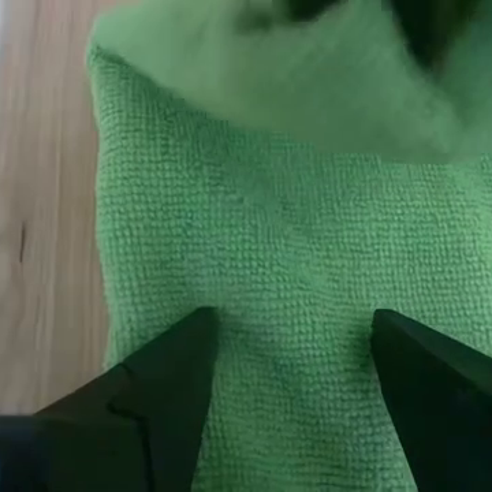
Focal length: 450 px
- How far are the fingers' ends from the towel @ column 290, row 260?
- 1.6cm.
